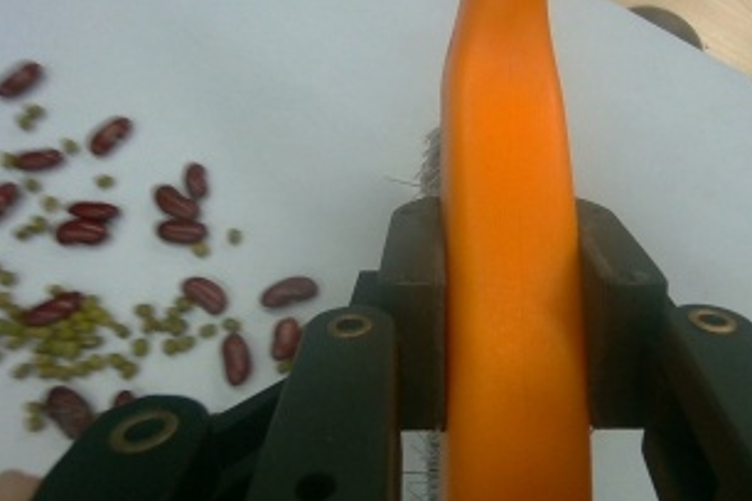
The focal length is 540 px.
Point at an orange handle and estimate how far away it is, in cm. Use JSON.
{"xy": [514, 460], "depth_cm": 7.2}
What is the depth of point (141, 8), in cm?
21.3
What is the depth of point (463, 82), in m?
0.080
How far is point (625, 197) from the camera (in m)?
0.214
